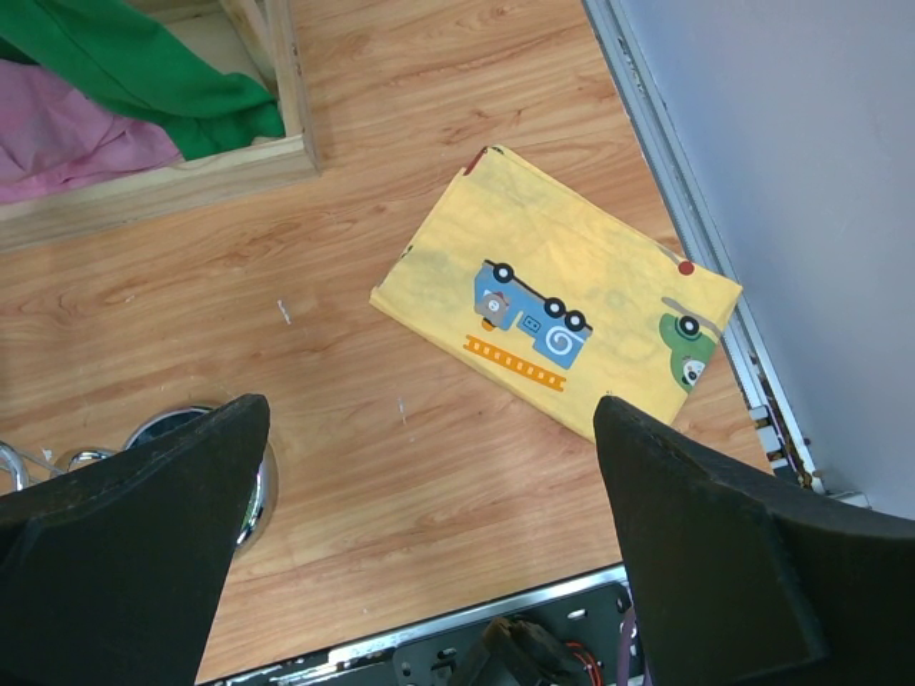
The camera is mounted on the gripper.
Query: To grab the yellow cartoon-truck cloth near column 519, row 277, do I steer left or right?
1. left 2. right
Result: 2
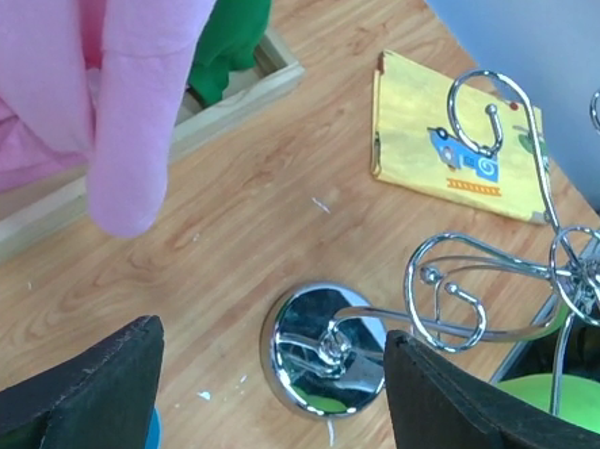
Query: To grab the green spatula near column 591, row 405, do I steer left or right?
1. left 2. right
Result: 2
